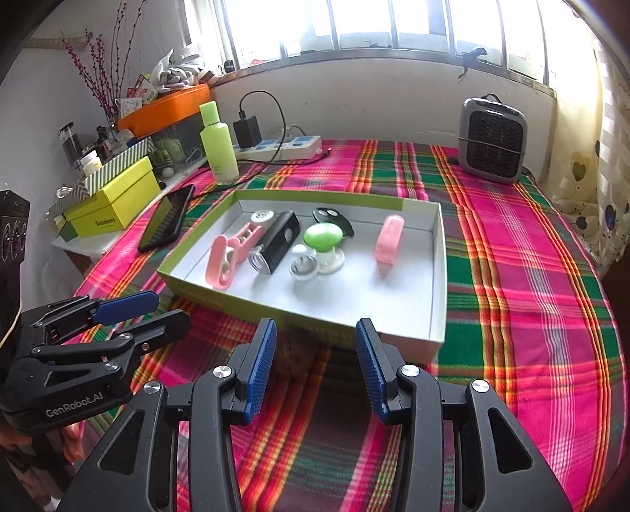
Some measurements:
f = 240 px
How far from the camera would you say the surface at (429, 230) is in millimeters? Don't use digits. two hundred thirty-one millimetres
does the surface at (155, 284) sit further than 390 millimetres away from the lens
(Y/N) N
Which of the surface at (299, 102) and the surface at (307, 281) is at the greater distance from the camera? the surface at (299, 102)
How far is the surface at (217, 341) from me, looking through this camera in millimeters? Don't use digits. one hundred seventy-nine millimetres
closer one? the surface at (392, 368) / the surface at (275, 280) the surface at (392, 368)
